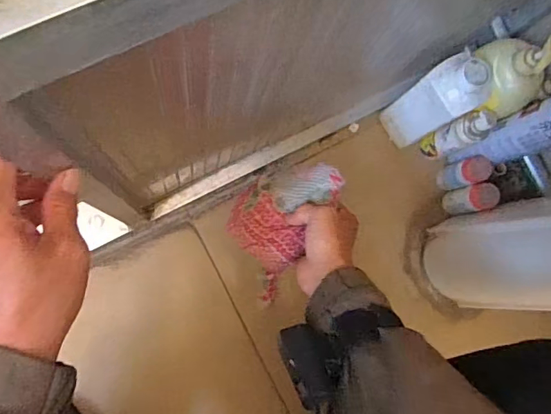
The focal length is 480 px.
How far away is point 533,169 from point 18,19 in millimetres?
859

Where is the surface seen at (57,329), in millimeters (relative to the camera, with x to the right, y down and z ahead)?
(-127, 71, 276)

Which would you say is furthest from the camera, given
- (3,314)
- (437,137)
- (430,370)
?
(437,137)

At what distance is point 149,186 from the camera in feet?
2.306

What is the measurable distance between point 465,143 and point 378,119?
0.529ft

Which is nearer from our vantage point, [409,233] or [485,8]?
[485,8]

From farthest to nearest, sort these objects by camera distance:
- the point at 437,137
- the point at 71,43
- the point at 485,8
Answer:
1. the point at 437,137
2. the point at 485,8
3. the point at 71,43

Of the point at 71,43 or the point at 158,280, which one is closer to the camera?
the point at 71,43

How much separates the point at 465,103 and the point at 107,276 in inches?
23.34

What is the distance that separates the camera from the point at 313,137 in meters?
0.818

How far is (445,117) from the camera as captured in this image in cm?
69.0

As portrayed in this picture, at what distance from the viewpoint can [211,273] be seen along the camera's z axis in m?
0.789

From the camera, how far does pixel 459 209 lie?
816mm

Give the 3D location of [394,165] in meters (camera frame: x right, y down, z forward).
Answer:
(0.208, -0.073, 0.851)

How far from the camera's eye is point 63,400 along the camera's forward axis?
28.1cm

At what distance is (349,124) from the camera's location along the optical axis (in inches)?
33.08

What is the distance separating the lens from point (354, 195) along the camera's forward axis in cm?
85.0

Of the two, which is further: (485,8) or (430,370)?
(485,8)

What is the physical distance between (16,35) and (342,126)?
0.708 m

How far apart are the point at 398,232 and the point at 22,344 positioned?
2.249ft

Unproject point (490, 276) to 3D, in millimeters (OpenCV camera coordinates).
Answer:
(315, 102, 718)

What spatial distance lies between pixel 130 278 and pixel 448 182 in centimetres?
55.1

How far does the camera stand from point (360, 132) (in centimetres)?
85.5
